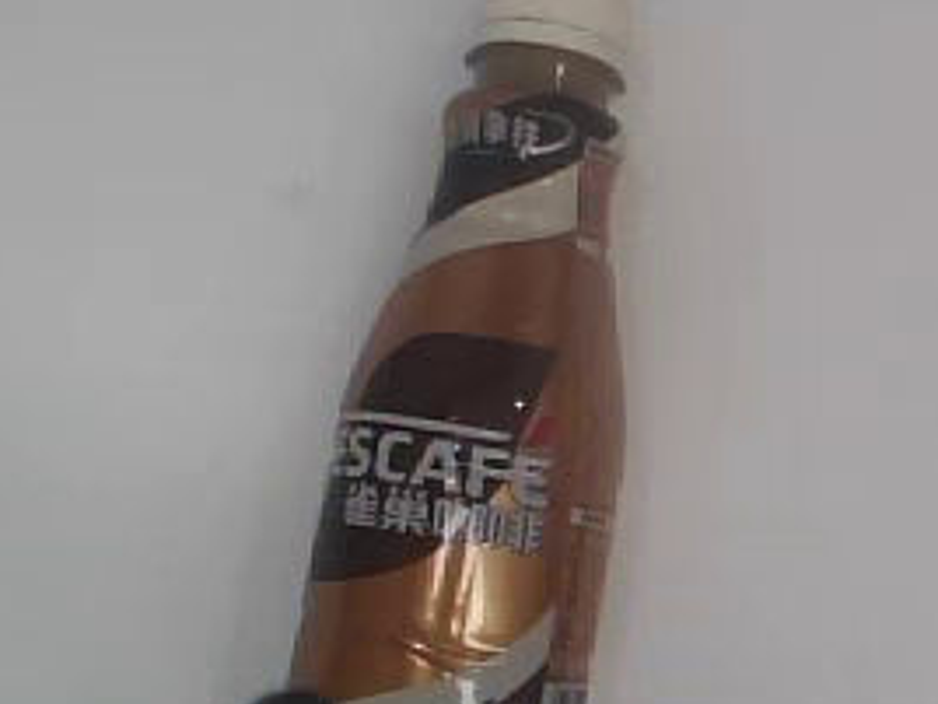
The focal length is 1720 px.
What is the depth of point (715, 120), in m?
0.38
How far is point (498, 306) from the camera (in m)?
0.32
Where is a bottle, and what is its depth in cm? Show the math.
Pixel: (481, 432)
Edge pixels: (357, 365), (619, 409)
Span in the image = sqrt((619 - 357)^2 + (409 - 365)^2) = 266 px
Actual span ≈ 5.1 cm
Depth = focal length * actual span / span in the image = 1720 * 5.1 / 266 = 33.0 cm
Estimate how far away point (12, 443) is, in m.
0.36
